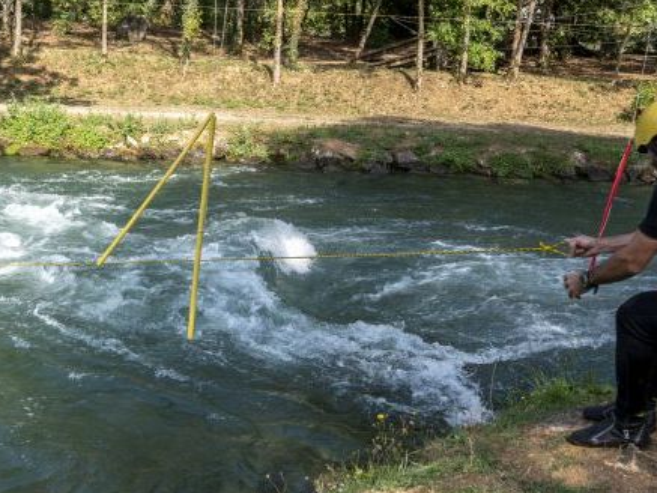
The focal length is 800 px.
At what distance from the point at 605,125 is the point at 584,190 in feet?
25.0

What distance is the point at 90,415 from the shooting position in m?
7.88

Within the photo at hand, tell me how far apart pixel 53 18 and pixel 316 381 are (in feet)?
121

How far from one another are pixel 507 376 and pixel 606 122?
70.5ft

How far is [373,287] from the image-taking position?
1225 centimetres

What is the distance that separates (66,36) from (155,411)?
32.3m

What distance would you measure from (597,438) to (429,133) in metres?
19.0

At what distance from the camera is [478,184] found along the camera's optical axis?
21.4m

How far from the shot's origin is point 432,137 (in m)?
23.5

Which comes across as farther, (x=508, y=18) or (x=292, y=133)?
(x=508, y=18)

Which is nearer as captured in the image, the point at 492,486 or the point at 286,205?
the point at 492,486

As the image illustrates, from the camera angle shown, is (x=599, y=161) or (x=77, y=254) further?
(x=599, y=161)

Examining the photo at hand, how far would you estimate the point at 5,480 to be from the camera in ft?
22.1

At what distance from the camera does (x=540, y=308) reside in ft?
37.7

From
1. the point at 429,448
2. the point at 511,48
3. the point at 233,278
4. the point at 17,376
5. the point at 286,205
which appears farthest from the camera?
the point at 511,48

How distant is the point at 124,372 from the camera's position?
889cm

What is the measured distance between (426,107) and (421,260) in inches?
651

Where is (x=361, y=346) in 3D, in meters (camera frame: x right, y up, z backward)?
(0.40, -1.20, -9.90)

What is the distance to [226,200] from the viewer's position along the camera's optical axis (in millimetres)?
17733

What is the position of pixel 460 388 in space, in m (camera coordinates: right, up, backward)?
(1.41, -1.50, -8.77)

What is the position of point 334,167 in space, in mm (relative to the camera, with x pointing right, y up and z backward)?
(161, 2213, -22195)

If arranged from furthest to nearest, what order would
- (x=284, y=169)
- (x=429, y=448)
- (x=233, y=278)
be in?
(x=284, y=169)
(x=233, y=278)
(x=429, y=448)

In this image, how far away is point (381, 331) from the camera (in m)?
10.4
